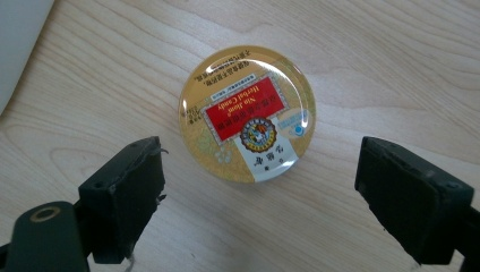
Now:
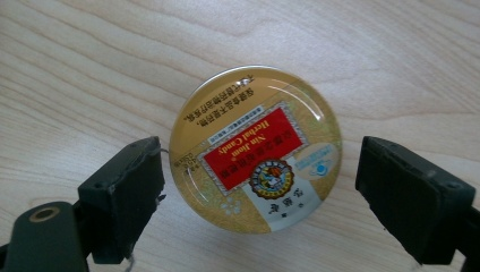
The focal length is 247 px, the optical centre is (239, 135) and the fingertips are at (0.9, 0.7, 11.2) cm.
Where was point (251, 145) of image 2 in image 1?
[244, 104]
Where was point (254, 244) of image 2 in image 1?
[240, 210]
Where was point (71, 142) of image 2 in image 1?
[98, 102]
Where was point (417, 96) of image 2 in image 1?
[380, 92]
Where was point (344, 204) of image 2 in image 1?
[322, 180]
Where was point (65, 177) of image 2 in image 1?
[85, 132]
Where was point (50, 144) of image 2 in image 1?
[80, 102]
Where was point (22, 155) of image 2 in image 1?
[54, 109]
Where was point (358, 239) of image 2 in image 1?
[333, 216]
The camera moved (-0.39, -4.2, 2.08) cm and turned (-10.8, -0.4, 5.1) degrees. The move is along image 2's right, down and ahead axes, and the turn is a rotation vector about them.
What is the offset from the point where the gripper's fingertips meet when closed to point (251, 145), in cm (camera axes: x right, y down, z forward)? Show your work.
Match in image 1: (244, 104)
Lens distortion: small
With the camera's turn undone = (244, 104) rotated by (10.8, 0.4, -5.1) degrees = (241, 55)
Disparity in y = 55 − 145 = -90 px
Pixels from centre = 55 − 135 = -80 px
Depth = (focal length × move down − pixels from centre × move ahead) ÷ disparity = (247 × (-4.2) − (-80) × 2.08) ÷ (-90) = (-1037.4 − (-166.4)) ÷ (-90) = -871 ÷ (-90) = 9.7 cm
Right of the camera = (x − centre x) × depth ÷ focal length = (251 − 239) × 9.7 ÷ 247 = 0.5 cm
Down from the camera = (y − centre y) × depth ÷ focal length = (145 − 135) × 9.7 ÷ 247 = 0.4 cm
From the fingertips = (right, down, depth) − fingertips = (0.5, 0.4, 9.7) − (0.9, 0.7, 11.2) = (-0.4, -0.3, -1.5) cm
Is that point where the fingertips would close? yes
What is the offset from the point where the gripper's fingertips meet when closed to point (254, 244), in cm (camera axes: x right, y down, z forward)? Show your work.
Match in image 1: (240, 210)
Lens distortion: small
With the camera's turn undone = (240, 210) rotated by (10.8, 0.4, -5.1) degrees = (246, 161)
Disparity in y = 161 − 244 = -83 px
Pixels from centre = 161 − 135 = 26 px
Depth = (focal length × move down − pixels from centre × move ahead) ÷ disparity = (247 × (-4.2) − 26 × 2.08) ÷ (-83) = (-1037.4 − 54.08) ÷ (-83) = -1091.48 ÷ (-83) = 13.2 cm
Right of the camera = (x − centre x) × depth ÷ focal length = (254 − 239) × 13.2 ÷ 247 = 0.8 cm
Down from the camera = (y − centre y) × depth ÷ focal length = (244 − 135) × 13.2 ÷ 247 = 5.8 cm
From the fingertips = (right, down, depth) − fingertips = (0.8, 5.8, 13.2) − (0.9, 0.7, 11.2) = (-0.1, 5.1, 2.0) cm
Is that point where the fingertips would close? no
